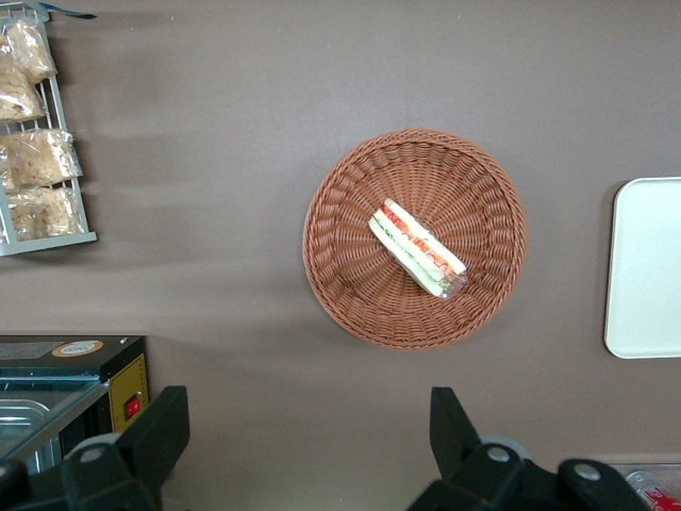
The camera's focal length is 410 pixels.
Which one is closer up, the point at (555,279) or the point at (109,477)?
Answer: The point at (109,477).
What's the camera depth reading for the point at (561,243)? (Unit: millimeters)
Answer: Roughly 595 mm.
How far apart are the point at (621,151) and the point at (77,491) in real space, point to point? (Unit: millimeters)
Answer: Roughly 690 mm.
Between the point at (77,491) and the point at (178,55), which is at greater depth?
Answer: The point at (178,55).
how far between the point at (178,55) and the point at (109,477)
(Unit: millimeters)
Answer: Roughly 594 mm.
What distance separates the point at (564,299) from the camera? (Unit: millimeters)
Answer: Roughly 608 mm.
